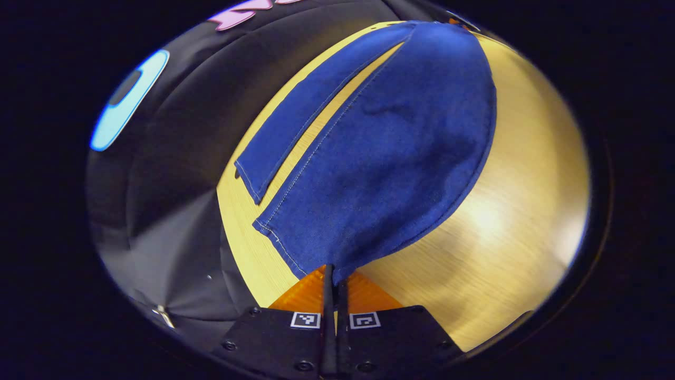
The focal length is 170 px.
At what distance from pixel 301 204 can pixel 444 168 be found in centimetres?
15.5

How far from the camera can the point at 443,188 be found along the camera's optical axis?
109 mm

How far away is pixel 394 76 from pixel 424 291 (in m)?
0.261

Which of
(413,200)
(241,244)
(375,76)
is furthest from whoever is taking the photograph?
(241,244)

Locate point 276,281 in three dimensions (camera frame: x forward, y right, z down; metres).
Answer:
(0.192, -0.084, 0.138)

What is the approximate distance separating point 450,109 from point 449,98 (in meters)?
0.018

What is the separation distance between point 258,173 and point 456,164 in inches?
10.97

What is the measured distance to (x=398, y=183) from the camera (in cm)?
13.5

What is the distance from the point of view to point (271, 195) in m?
0.237

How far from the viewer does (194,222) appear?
0.368m

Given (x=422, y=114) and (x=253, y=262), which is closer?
(x=422, y=114)

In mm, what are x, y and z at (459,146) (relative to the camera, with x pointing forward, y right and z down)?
(108, 102, -43)

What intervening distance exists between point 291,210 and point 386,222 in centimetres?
11.8

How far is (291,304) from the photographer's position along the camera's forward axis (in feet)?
0.237

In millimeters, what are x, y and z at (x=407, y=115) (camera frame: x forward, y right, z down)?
(140, 70, -87)

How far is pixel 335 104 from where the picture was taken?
21.1 centimetres

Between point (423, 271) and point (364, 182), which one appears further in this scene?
point (364, 182)

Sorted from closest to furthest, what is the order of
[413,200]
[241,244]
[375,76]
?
[413,200], [375,76], [241,244]

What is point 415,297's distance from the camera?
10.3 centimetres

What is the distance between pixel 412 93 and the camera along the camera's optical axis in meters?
0.141

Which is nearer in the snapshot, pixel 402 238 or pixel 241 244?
pixel 402 238

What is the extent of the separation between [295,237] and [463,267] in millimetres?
176

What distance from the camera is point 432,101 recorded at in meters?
0.127
